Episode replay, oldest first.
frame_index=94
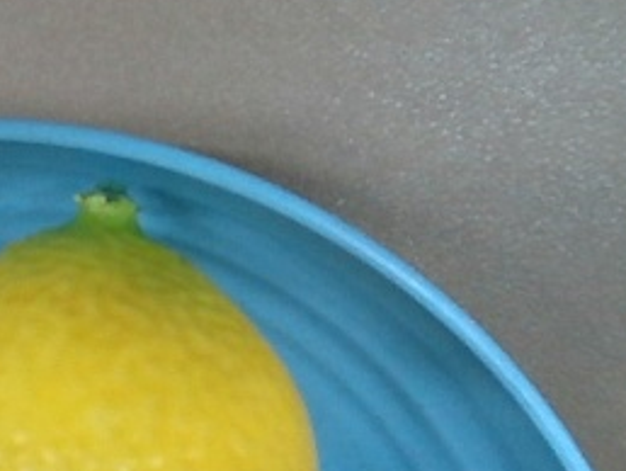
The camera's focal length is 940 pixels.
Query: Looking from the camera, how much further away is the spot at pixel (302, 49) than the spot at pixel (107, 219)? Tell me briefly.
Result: Estimated 1.0 in.
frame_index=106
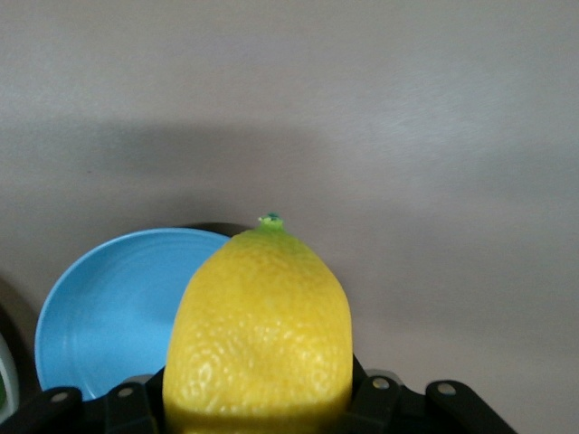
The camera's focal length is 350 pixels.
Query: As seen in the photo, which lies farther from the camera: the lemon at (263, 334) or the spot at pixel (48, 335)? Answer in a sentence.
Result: It would be the spot at pixel (48, 335).
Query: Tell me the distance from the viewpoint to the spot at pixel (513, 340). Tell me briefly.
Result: Somewhere near 9.8 in.
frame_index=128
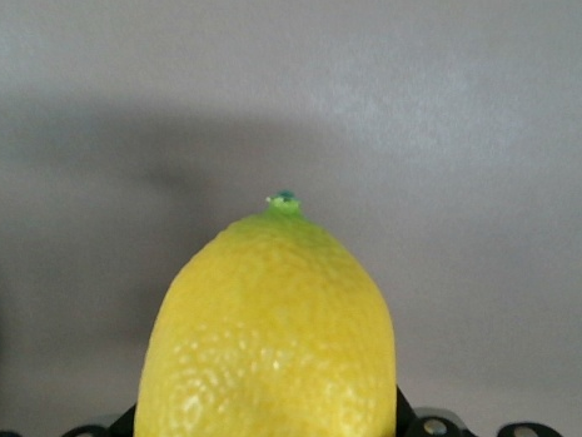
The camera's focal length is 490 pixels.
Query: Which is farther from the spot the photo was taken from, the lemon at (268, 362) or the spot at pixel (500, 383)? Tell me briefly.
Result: The spot at pixel (500, 383), by depth.
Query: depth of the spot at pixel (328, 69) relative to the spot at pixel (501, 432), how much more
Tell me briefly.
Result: By about 5.1 in.
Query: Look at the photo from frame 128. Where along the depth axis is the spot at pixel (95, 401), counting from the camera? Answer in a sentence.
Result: That's 10.6 in.
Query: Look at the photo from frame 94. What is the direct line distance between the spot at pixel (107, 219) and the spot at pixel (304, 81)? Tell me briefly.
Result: Around 1.7 in.
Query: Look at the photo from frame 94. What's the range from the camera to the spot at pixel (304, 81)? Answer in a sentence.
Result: Its depth is about 6.0 in.
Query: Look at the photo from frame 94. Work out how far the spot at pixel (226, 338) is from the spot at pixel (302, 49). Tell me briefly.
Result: Best guess: 2.3 in.
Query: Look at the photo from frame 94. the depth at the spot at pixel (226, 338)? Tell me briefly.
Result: 4.5 in, roughly.
